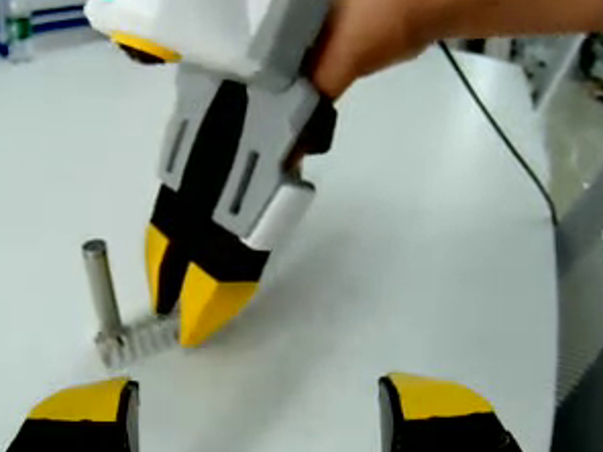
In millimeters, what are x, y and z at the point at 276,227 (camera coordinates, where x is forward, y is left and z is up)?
(168, 10, 0)

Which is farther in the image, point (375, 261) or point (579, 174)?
point (579, 174)

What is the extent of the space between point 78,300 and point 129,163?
0.629 feet

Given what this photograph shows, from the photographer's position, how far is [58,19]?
1.937 meters

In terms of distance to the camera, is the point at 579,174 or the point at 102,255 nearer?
the point at 102,255

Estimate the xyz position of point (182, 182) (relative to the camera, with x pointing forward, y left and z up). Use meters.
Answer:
(0.192, 0.054, 0.020)

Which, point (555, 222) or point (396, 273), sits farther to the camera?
point (555, 222)

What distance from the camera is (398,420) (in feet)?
0.298

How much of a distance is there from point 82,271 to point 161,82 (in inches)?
20.07

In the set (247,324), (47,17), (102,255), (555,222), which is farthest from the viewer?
(47,17)

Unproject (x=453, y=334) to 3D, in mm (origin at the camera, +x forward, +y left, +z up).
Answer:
(230, -87, -63)

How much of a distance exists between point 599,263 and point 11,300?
41.2 cm

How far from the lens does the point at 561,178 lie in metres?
2.278

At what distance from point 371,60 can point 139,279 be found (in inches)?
6.99

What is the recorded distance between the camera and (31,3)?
68.84 inches

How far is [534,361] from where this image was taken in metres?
0.212

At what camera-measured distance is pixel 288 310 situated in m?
0.238

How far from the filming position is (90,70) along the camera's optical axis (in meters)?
0.729

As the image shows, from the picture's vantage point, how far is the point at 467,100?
739 mm

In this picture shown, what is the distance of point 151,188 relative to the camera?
1.117 feet

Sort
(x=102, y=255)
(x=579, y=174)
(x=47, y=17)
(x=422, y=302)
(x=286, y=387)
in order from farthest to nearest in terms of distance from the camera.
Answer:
(x=579, y=174) > (x=47, y=17) > (x=422, y=302) > (x=286, y=387) > (x=102, y=255)

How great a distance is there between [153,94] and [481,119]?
0.513 metres

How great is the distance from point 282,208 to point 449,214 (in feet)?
0.747
